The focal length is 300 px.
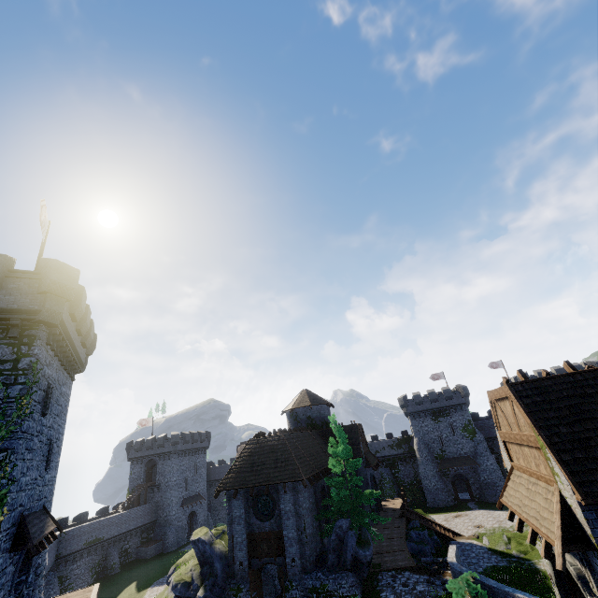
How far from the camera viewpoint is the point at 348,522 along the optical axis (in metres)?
20.0

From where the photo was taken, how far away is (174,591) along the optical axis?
20422 millimetres

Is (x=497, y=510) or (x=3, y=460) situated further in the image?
(x=497, y=510)

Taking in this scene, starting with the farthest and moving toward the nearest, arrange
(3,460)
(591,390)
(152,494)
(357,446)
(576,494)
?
(152,494), (357,446), (3,460), (591,390), (576,494)

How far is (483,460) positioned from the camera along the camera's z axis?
4778 centimetres

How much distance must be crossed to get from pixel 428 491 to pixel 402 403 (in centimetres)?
1382

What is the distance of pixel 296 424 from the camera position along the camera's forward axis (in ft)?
114

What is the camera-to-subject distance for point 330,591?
18.1 meters

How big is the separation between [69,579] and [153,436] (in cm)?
2089

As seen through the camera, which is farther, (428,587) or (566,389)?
(428,587)

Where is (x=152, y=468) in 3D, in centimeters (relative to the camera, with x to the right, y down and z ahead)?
(-2708, 3141, 5538)

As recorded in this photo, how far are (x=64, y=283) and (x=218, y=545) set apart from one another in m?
20.9

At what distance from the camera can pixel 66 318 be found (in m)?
16.6

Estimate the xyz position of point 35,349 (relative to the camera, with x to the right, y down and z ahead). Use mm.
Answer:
(-12511, 2414, 14172)

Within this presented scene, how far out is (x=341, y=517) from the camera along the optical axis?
72.4ft

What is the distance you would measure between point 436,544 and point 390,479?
29.6m

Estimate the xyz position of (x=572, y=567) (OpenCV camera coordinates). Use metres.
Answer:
(8.28, 8.14, 9.06)

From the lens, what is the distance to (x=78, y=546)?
3844 centimetres

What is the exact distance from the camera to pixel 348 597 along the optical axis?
1773cm

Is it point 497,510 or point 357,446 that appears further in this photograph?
point 497,510

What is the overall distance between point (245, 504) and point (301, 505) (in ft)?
14.2

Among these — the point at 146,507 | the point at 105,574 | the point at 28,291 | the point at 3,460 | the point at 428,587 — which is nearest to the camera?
the point at 3,460

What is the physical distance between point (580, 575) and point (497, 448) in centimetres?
5188
